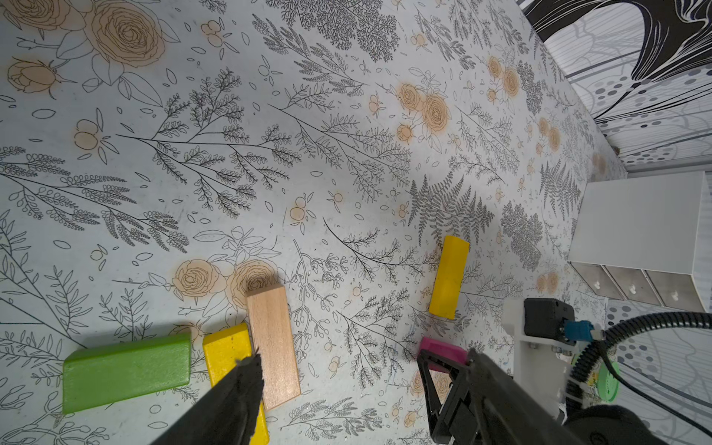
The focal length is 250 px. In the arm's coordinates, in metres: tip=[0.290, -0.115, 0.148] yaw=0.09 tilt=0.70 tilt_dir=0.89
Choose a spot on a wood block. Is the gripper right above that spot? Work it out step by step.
Wood block: pixel (268, 311)
Spot straight below the gripper: (281, 291)
Gap right in the picture ≈ -0.010 m
Gap up in the picture ≈ -0.013 m
Picture right, in the arm's axes = (cos(yaw), sin(yaw)) = (cos(0.09), sin(0.09)) = (0.996, 0.090)
Picture up, in the arm's axes = (-sin(yaw), cos(yaw)) = (-0.090, 0.996)
Move = gap right × picture right + gap up × picture up = -0.010 × (0.996, 0.090) + (-0.013) × (-0.090, 0.996) = (-0.009, -0.014) m
New position = tip + move = (0.290, -0.115) + (-0.009, -0.014) = (0.281, -0.129) m
Distance to move = √((-0.009)² + (-0.014)²) = 0.017 m
Lined up (within 0.02 m)? 0.017 < 0.02, so yes
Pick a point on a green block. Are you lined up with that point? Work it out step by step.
Green block: pixel (112, 373)
Spot straight below the gripper: (281, 291)
Gap right in the picture ≈ -0.103 m
Gap up in the picture ≈ -0.036 m
Picture right, in the arm's axes = (cos(yaw), sin(yaw)) = (cos(0.09), sin(0.09)) = (0.996, 0.090)
Picture up, in the arm's axes = (-sin(yaw), cos(yaw)) = (-0.090, 0.996)
Move = gap right × picture right + gap up × picture up = -0.103 × (0.996, 0.090) + (-0.036) × (-0.090, 0.996) = (-0.099, -0.045) m
New position = tip + move = (0.290, -0.115) + (-0.099, -0.045) = (0.191, -0.160) m
Distance to move = √((-0.099)² + (-0.045)²) = 0.109 m
Lined up (within 0.02 m)? 0.109 ≥ 0.02, so no
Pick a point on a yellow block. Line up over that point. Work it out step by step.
Yellow block: pixel (456, 247)
Spot straight below the gripper: (281, 291)
Gap right in the picture ≈ 0.205 m
Gap up in the picture ≈ 0.026 m
Picture right, in the arm's axes = (cos(yaw), sin(yaw)) = (cos(0.09), sin(0.09)) = (0.996, 0.090)
Picture up, in the arm's axes = (-sin(yaw), cos(yaw)) = (-0.090, 0.996)
Move = gap right × picture right + gap up × picture up = 0.205 × (0.996, 0.090) + 0.026 × (-0.090, 0.996) = (0.202, 0.044) m
New position = tip + move = (0.290, -0.115) + (0.202, 0.044) = (0.492, -0.071) m
Distance to move = √(0.202² + 0.044²) = 0.207 m
Lined up to begin with (within 0.02 m)? 0.207 ≥ 0.02, so no
